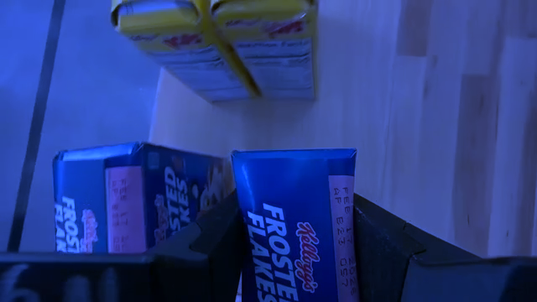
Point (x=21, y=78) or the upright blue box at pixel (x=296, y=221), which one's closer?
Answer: The upright blue box at pixel (x=296, y=221).
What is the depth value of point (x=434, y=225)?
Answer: 32.8 cm.
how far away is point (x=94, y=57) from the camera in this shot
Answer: 141.4 cm.
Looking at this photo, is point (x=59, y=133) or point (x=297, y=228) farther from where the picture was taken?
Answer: Point (x=59, y=133).
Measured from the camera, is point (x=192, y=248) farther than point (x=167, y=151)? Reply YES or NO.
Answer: NO.
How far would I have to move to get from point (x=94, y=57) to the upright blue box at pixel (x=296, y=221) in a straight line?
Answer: 171.0 cm.
